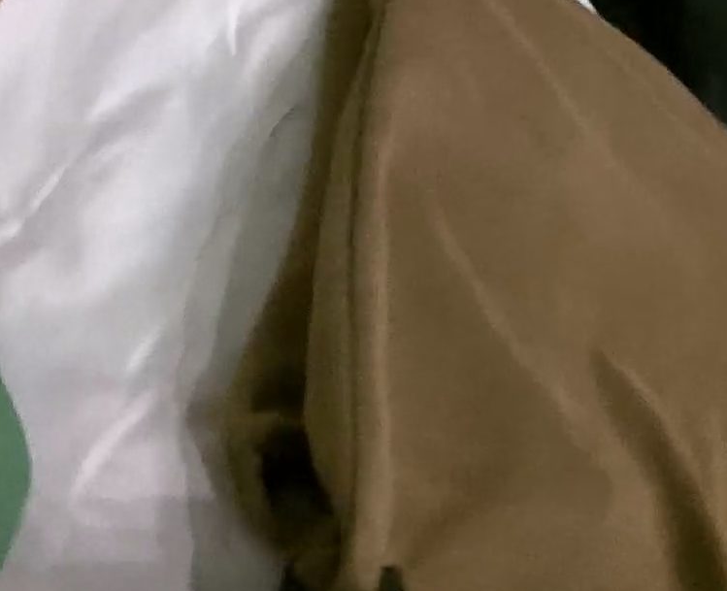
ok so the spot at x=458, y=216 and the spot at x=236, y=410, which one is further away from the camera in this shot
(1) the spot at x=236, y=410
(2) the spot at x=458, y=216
2

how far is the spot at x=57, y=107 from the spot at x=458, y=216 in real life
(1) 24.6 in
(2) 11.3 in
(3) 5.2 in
3

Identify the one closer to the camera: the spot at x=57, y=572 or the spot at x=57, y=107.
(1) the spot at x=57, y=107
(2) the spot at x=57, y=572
2

